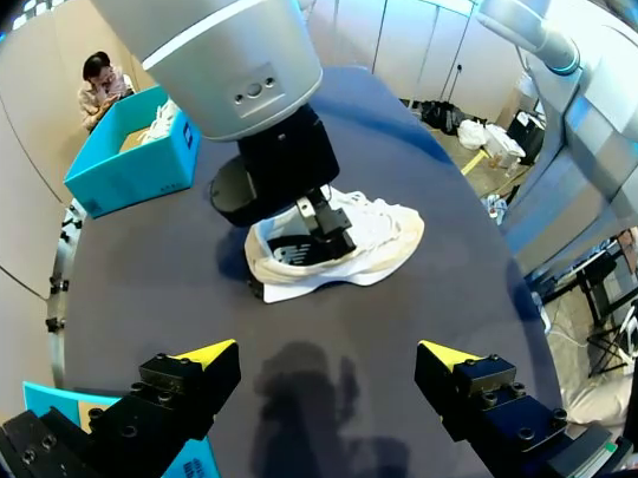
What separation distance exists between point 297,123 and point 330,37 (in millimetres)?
2184

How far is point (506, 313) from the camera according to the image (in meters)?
0.36

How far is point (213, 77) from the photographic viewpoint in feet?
0.32

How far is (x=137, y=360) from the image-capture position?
0.29m

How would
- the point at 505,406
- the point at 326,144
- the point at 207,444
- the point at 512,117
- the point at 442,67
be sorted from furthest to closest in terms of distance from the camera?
the point at 512,117
the point at 442,67
the point at 207,444
the point at 326,144
the point at 505,406

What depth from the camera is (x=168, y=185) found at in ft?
1.48

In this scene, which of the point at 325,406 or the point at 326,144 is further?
the point at 325,406

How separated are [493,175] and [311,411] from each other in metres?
2.39

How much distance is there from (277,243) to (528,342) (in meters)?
0.50

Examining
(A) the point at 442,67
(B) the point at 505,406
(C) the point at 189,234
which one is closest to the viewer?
(B) the point at 505,406

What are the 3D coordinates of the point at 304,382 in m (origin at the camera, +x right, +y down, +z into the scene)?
(-0.022, 0.195, 0.298)

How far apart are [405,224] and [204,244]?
336 mm

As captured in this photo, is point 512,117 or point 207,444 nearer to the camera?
point 207,444

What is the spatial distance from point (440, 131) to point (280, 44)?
2.49m

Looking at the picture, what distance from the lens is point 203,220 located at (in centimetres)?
43.5

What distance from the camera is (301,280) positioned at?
330 millimetres

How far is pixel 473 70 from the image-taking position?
171.1 cm

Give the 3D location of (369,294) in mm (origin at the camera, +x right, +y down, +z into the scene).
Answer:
(77, 85, 373)

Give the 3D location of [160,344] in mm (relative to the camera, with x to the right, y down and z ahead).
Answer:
(-250, 159, 307)

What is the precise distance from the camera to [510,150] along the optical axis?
1676 mm

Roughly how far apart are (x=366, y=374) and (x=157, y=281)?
1.211 feet

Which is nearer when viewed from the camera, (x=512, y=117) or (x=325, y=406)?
(x=325, y=406)

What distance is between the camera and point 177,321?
330 mm
